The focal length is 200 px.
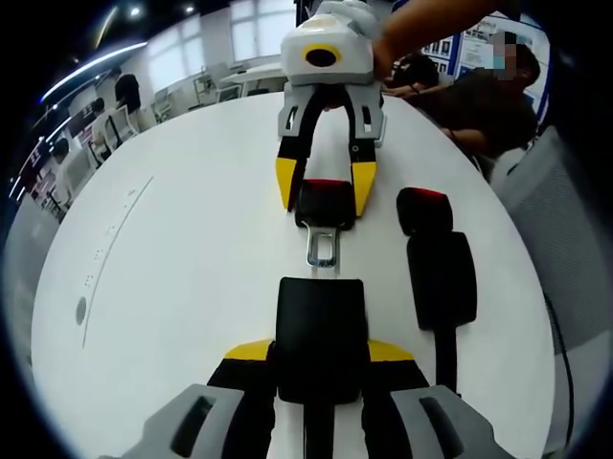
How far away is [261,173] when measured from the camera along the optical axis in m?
0.23

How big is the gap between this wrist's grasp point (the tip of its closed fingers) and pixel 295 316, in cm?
2.9

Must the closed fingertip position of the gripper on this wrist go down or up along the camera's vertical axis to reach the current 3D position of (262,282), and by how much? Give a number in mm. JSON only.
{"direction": "up", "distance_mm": 29}

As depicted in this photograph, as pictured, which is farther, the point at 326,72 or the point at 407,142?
the point at 407,142

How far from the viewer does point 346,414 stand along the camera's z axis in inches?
3.67

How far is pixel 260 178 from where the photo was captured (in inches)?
8.78

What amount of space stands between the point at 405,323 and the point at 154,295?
0.21 meters

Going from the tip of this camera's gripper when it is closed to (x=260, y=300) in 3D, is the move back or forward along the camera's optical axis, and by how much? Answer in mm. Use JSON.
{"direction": "forward", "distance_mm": 25}

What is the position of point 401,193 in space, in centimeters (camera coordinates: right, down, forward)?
(7.8, -4.5, 16.8)

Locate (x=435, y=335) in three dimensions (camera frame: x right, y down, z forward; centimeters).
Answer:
(8.3, 6.4, 11.4)

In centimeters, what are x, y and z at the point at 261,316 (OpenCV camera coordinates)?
(-3.9, 5.1, 13.4)

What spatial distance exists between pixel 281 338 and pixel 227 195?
174mm

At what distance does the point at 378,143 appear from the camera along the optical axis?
6.23 inches

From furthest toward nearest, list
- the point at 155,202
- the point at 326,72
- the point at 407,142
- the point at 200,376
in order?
1. the point at 407,142
2. the point at 155,202
3. the point at 326,72
4. the point at 200,376

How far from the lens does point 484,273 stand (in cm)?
14.5

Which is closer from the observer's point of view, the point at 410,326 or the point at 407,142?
the point at 410,326

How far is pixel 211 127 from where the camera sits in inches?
13.88

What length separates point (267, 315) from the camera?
135mm

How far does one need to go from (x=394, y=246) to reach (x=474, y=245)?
97 millimetres

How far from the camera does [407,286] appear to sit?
0.473 ft

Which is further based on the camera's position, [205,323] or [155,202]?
[155,202]

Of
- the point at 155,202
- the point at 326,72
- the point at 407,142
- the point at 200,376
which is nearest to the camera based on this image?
the point at 200,376

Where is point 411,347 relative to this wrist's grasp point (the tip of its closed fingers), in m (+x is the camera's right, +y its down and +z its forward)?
(0.063, 0.014, 0.001)

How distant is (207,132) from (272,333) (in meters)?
0.42

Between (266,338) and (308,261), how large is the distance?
0.07 m

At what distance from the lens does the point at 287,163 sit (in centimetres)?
17.1

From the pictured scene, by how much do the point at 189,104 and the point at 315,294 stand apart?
173.11 inches
